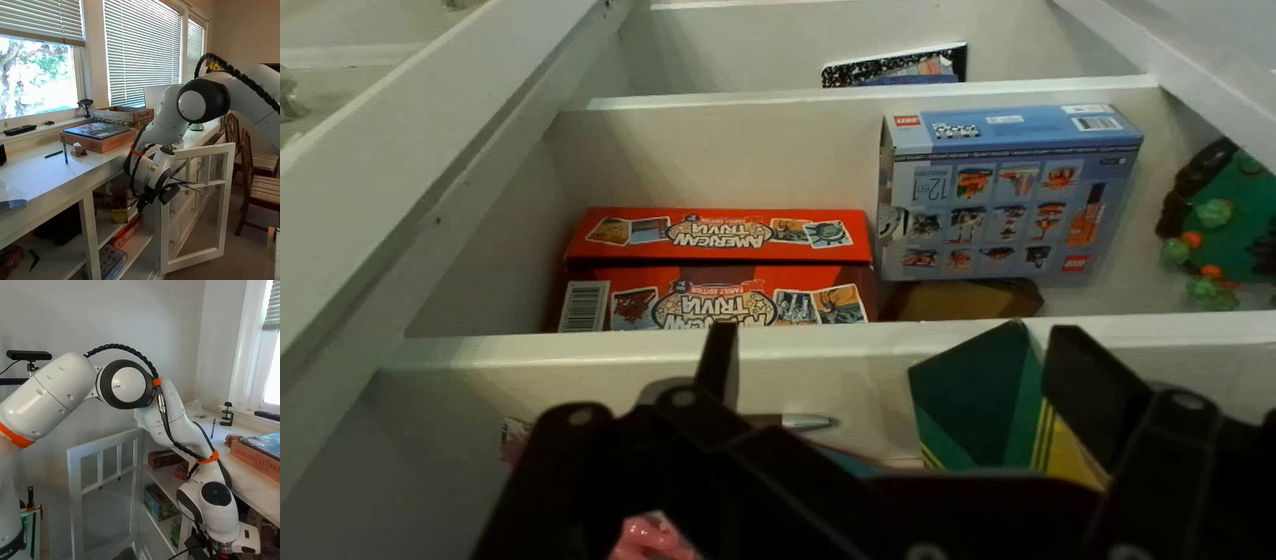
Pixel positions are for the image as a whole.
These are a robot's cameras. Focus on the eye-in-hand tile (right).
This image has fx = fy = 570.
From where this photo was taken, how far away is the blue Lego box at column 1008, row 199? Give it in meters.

Looks like 0.461 m.

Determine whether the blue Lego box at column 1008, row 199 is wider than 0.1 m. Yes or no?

Yes.

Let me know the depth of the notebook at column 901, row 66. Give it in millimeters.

The camera is 722 mm from the notebook at column 901, row 66.

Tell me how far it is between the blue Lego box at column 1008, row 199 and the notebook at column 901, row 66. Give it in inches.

That's roughly 13.2 in.

